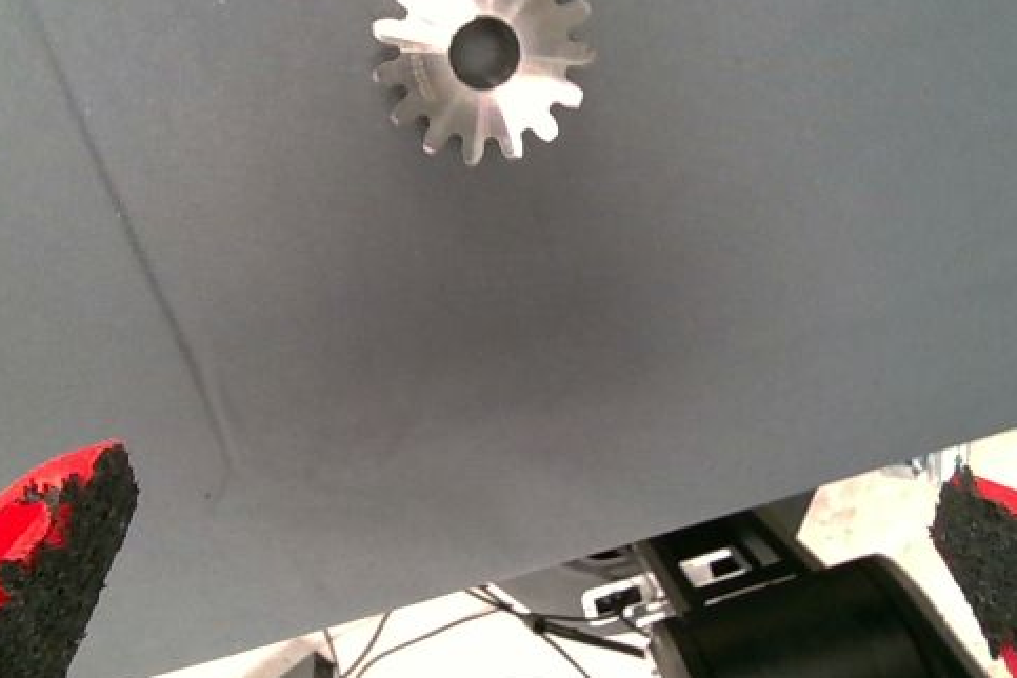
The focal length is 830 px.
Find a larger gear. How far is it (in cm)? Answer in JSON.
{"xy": [485, 45], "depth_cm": 19.1}
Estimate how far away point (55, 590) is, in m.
0.079
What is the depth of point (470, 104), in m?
0.193
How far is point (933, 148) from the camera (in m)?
0.246
